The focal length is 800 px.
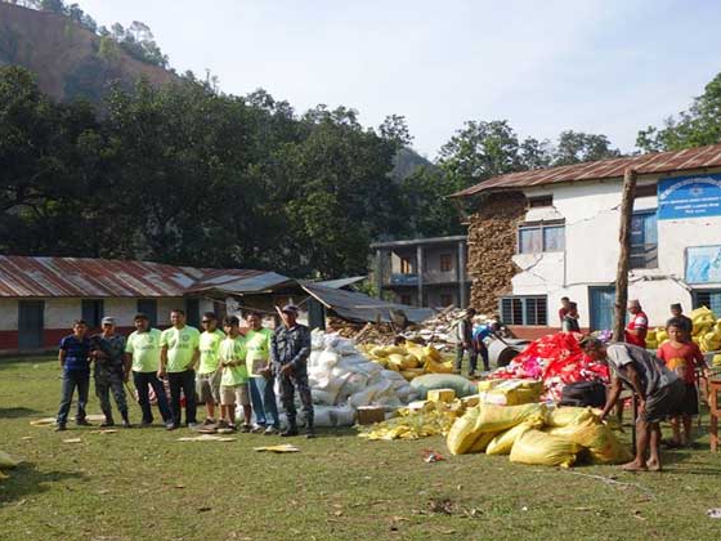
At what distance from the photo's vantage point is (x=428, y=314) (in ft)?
95.4

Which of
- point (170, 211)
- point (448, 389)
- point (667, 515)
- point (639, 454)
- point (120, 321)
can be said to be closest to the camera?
point (667, 515)

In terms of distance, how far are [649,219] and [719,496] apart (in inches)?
799

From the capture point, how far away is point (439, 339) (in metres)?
25.1

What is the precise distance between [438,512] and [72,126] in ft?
119

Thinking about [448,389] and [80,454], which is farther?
[448,389]

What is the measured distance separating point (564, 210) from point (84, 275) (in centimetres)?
1841

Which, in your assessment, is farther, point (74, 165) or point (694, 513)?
point (74, 165)

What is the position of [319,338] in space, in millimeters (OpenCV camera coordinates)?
(-682, 1131, 13405)

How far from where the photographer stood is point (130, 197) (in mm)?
38935

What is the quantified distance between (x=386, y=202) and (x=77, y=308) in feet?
85.9

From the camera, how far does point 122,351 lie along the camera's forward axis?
443 inches

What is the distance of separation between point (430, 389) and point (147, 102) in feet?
110

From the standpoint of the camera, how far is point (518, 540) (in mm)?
5460

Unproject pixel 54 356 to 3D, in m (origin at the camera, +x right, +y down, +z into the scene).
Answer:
(-10.76, 3.01, 27.79)

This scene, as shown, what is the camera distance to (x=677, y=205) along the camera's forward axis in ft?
81.5

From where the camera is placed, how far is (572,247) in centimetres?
2674

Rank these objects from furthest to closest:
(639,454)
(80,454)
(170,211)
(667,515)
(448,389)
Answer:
1. (170,211)
2. (448,389)
3. (80,454)
4. (639,454)
5. (667,515)

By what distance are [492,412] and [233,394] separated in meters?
3.64

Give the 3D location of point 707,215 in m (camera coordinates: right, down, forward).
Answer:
(10.31, -1.63, 24.31)

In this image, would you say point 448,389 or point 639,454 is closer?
point 639,454

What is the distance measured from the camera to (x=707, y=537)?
17.9ft

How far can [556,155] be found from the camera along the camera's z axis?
6392 centimetres
